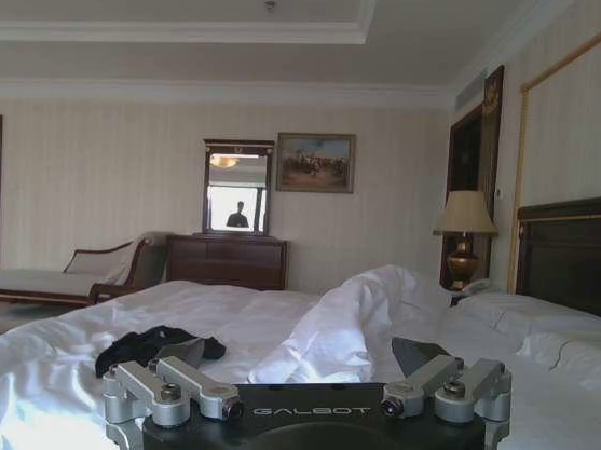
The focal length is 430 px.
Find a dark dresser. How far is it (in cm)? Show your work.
Location: (250, 262)
Endpoints: (167, 259), (286, 264)
Span in pixels = √((286 − 167)² + (264 − 259)²) = 119 px
True span ≈ 112.6 cm
Depth = focal length × true span / span in pixels = 430 × 112.6 / 119 = 406.9 cm
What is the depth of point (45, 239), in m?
4.622
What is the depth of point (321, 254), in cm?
437.4
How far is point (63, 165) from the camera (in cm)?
458.2
